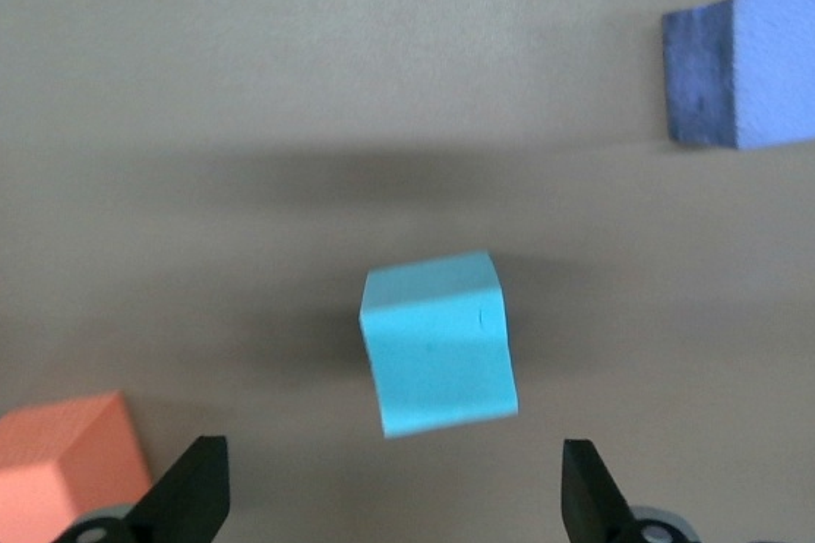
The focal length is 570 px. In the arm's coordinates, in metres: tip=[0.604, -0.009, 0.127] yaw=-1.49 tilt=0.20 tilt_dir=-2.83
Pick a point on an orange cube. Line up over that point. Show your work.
Orange cube: at (51, 463)
Where the gripper would land: (400, 333)
Gap right in the image ≈ -0.155 m
Gap up in the image ≈ -0.056 m
Image right, in the arm's axes = (cos(yaw), sin(yaw)) = (cos(-1.49), sin(-1.49)) = (0.081, -0.997)
Image up, in the arm's axes = (-sin(yaw), cos(yaw)) = (0.997, 0.081)
Move = gap right × image right + gap up × image up = -0.155 × (0.081, -0.997) + (-0.056) × (0.997, 0.081) = (-0.068, 0.150) m
New position = tip + move = (0.604, -0.009) + (-0.068, 0.150) = (0.536, 0.141) m
Distance to move = √((-0.068)² + 0.150²) = 0.165 m
Lined up before moving (within 0.02 m)? 0.165 ≥ 0.02, so no
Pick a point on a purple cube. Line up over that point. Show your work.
Purple cube: at (774, 59)
Where the gripper would land: (400, 333)
Gap right in the image ≈ 0.148 m
Gap up in the image ≈ 0.109 m
Image right, in the arm's axes = (cos(yaw), sin(yaw)) = (cos(-1.49), sin(-1.49)) = (0.081, -0.997)
Image up, in the arm's axes = (-sin(yaw), cos(yaw)) = (0.997, 0.081)
Move = gap right × image right + gap up × image up = 0.148 × (0.081, -0.997) + 0.109 × (0.997, 0.081) = (0.121, -0.139) m
New position = tip + move = (0.604, -0.009) + (0.121, -0.139) = (0.725, -0.148) m
Distance to move = √(0.121² + (-0.139)²) = 0.184 m
Lined up before moving (within 0.02 m)? 0.184 ≥ 0.02, so no
